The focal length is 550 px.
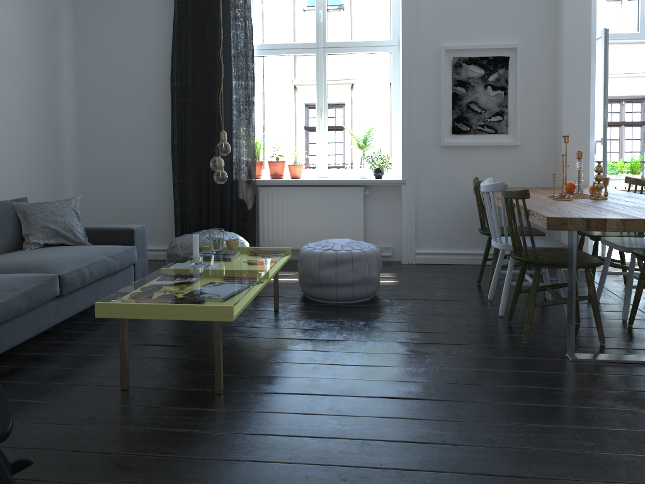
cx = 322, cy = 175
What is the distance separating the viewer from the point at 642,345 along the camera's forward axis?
291 centimetres

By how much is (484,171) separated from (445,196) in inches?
16.4

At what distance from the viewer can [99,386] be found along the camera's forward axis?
2.46 meters

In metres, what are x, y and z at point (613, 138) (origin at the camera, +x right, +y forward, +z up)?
(6.75, 12.85, 0.85)

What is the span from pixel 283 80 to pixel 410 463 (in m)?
4.32

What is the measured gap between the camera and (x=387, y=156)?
5.27 m

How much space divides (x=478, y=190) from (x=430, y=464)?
2.48m

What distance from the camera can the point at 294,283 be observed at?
4359mm

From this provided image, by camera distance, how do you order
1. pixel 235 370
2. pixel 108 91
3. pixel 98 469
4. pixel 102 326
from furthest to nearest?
pixel 108 91 → pixel 102 326 → pixel 235 370 → pixel 98 469

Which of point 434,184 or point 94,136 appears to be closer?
point 434,184

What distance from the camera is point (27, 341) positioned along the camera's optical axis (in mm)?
3063

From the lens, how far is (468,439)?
198 centimetres

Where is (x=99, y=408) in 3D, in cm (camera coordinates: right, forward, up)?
(-90, 224, -94)

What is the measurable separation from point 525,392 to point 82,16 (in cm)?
500

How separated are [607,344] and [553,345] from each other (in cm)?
29

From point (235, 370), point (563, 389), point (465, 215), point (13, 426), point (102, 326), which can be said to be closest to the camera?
point (13, 426)

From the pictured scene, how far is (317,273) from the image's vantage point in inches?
148

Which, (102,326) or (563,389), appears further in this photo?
(102,326)

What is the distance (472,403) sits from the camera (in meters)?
2.26

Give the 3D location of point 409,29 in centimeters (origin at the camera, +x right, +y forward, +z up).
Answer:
(78, 497, 131)

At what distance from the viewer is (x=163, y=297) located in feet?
30.4

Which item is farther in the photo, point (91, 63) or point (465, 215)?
point (91, 63)

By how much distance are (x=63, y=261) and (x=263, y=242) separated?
2.19 m
